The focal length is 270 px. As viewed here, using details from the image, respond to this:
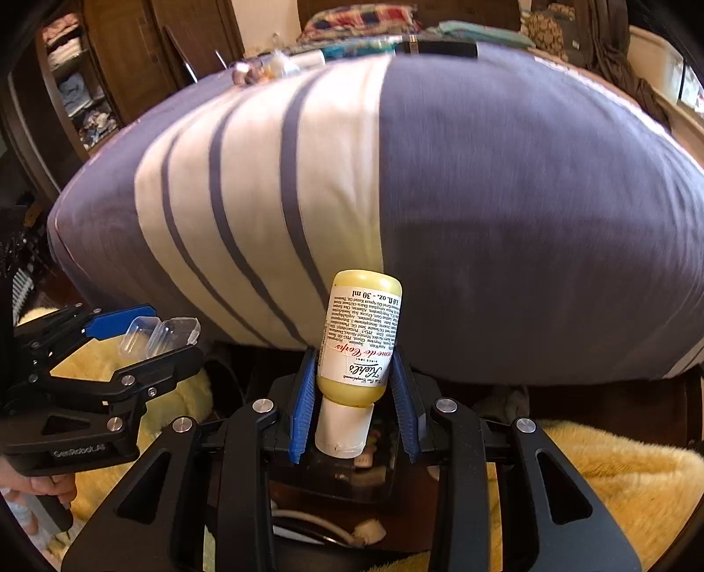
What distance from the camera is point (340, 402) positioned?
4.05 inches

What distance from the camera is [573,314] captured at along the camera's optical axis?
126 mm

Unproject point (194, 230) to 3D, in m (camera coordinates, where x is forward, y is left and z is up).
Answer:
(0.162, 0.108, 0.041)

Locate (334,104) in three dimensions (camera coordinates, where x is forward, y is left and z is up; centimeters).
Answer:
(12.0, 0.9, 9.8)

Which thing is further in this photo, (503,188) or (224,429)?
(503,188)

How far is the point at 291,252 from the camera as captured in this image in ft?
0.508

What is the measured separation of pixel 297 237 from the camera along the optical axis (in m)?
0.144

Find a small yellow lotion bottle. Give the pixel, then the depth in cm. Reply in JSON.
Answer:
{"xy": [361, 343], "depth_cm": 10.4}

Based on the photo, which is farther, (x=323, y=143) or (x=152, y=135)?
(x=152, y=135)

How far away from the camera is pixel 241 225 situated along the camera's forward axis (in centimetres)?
15.1

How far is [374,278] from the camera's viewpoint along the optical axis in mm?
109

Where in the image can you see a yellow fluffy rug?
(616,484)

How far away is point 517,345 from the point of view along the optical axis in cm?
17.2

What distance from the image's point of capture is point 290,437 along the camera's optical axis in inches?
2.62

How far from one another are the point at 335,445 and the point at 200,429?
0.191 ft

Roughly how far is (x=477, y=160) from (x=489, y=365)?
0.182 m

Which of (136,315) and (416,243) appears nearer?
(416,243)

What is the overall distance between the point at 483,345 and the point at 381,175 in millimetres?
143

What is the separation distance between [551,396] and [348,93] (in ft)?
1.817

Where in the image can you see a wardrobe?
[78,83]
